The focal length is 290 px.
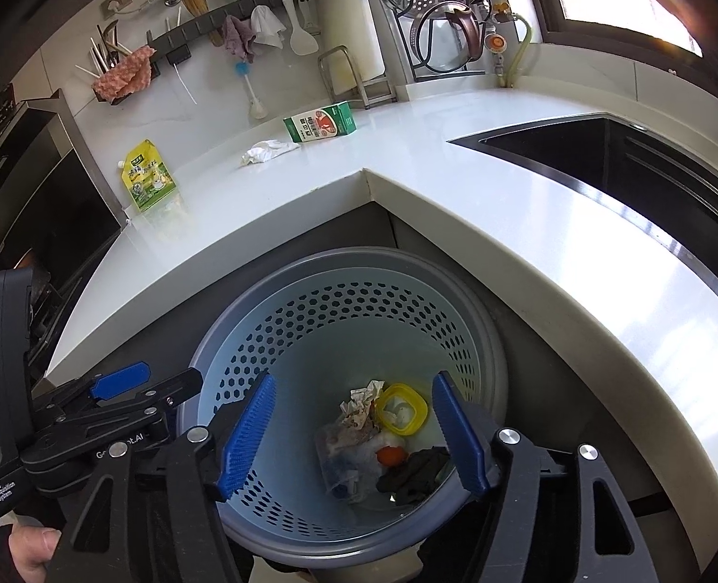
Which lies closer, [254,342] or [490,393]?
[490,393]

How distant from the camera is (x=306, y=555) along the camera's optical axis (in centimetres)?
10.6

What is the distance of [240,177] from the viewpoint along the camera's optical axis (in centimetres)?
39.6

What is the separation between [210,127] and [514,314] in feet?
2.660

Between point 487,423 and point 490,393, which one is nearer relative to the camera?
point 487,423

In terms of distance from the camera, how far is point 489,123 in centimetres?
29.8

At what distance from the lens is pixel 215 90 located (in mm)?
559

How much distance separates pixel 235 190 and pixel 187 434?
0.350 meters

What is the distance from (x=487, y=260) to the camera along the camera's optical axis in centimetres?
15.2

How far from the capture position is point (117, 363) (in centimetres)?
25.3

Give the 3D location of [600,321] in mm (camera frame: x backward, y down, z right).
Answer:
(-87, 10, 99)

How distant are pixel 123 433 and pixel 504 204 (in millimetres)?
242

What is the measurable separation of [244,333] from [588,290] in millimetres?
296

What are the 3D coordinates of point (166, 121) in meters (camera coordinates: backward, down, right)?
(-0.546, -0.465, -0.506)

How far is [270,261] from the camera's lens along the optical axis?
0.283 metres

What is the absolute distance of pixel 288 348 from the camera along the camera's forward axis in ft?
1.097

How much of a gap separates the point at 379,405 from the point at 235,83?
0.821 m

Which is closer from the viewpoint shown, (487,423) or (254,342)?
(487,423)

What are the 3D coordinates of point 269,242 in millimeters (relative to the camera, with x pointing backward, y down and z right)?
(-267, -47, -85)

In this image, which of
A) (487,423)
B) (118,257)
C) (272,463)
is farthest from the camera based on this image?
(118,257)

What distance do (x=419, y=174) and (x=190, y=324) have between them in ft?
0.893

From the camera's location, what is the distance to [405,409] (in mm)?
391

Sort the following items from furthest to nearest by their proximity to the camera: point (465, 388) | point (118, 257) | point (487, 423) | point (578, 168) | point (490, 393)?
1. point (118, 257)
2. point (578, 168)
3. point (465, 388)
4. point (490, 393)
5. point (487, 423)
